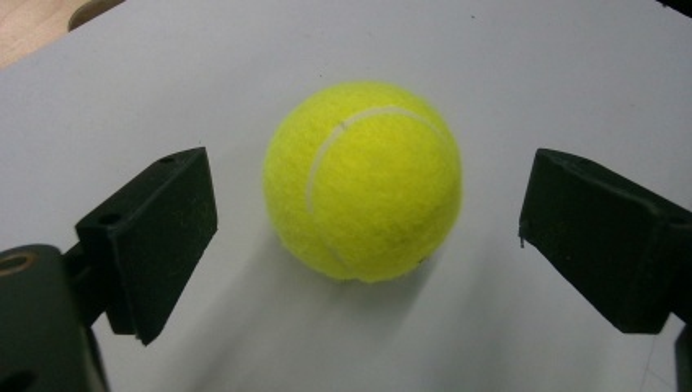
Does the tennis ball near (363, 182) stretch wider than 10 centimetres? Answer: no
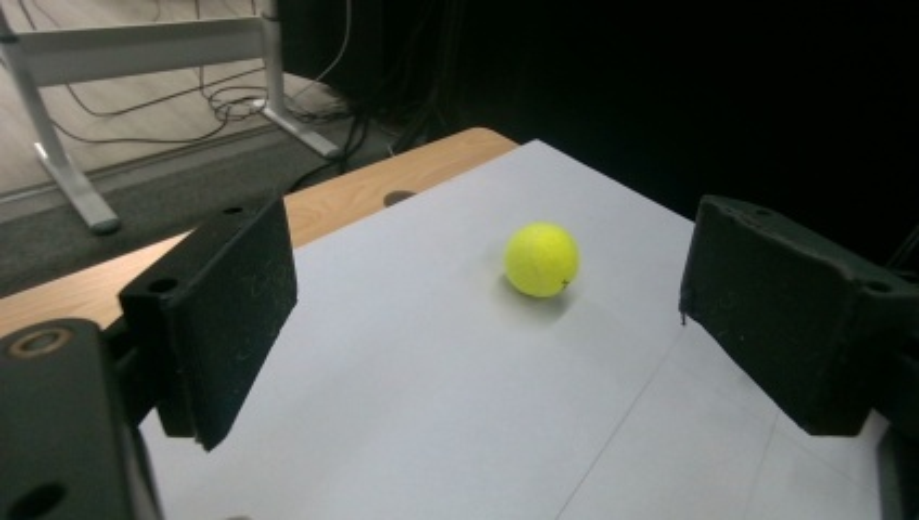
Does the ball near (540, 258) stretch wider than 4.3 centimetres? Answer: yes
